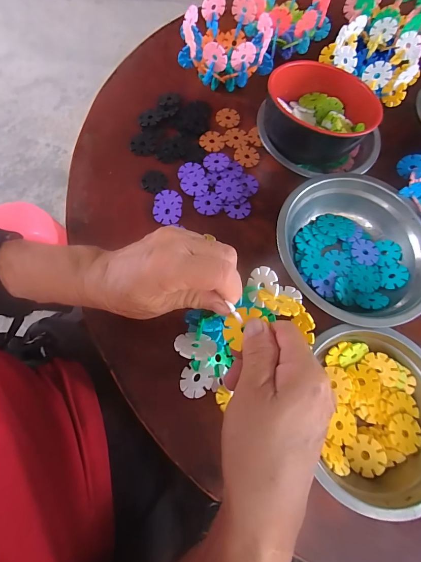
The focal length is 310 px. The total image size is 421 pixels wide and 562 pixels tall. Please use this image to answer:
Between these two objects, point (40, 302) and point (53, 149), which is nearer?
point (40, 302)

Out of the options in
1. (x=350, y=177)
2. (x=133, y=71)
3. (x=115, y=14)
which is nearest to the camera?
(x=350, y=177)

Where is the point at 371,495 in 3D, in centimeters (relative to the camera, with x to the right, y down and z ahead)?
(12.8, 17.0, 26.0)

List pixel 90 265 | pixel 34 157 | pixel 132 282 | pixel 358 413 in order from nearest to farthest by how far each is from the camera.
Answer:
pixel 132 282, pixel 90 265, pixel 358 413, pixel 34 157

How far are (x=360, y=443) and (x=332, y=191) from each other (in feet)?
0.827

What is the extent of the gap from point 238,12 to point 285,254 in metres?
0.332

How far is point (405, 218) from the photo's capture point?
336mm

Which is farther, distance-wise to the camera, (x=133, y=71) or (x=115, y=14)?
(x=115, y=14)

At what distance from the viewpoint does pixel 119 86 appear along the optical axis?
41.1cm

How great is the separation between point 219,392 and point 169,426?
0.061 meters

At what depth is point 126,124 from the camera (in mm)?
385

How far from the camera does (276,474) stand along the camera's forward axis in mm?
155

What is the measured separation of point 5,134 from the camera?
3.191 ft

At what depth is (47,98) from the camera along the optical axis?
3.334 ft

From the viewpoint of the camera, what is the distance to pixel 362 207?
0.350 m

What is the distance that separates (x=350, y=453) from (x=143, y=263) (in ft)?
0.821

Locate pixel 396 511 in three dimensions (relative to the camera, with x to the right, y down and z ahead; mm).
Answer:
(141, 175, 250)

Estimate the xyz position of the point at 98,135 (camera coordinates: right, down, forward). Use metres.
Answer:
(-0.140, -0.182, 0.373)

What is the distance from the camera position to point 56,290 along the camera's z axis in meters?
0.231

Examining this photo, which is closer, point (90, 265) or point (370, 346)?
point (90, 265)

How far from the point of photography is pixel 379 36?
0.392m

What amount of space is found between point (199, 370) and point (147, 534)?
130 millimetres

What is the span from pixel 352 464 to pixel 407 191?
0.277 m
